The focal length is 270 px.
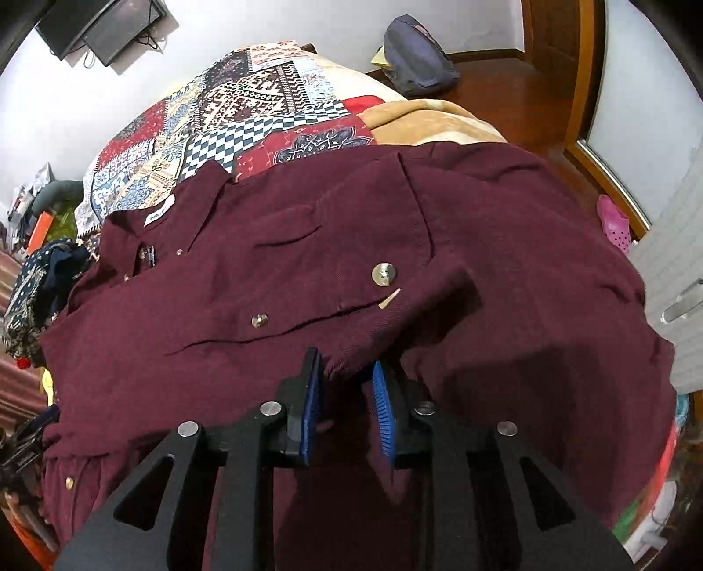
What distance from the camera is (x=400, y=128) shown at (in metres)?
0.211

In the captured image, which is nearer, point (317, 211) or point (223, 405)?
point (223, 405)

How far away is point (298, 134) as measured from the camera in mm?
254

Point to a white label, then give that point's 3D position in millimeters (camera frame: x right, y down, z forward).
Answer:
(159, 212), at (-218, -92, 259)

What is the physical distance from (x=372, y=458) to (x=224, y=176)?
27.2cm

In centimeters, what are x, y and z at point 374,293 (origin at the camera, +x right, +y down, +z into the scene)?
(1.6, 0.2, 13.7)

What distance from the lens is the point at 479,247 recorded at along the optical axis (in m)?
0.116

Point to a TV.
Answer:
(101, 26)

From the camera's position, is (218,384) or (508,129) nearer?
(218,384)

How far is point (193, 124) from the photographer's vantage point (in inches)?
15.39

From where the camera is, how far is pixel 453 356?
0.102 meters

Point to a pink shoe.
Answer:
(615, 224)

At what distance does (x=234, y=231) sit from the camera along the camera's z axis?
0.197m

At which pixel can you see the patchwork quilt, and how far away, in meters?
[246, 114], 0.392 meters

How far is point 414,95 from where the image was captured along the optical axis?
3.352ft

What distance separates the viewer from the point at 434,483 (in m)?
0.047

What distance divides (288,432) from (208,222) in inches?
8.91

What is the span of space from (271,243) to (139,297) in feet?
0.453

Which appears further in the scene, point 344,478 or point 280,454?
point 344,478

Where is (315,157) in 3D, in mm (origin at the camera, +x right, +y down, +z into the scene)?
(-23, -111, 207)

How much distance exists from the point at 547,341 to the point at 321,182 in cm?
17.1
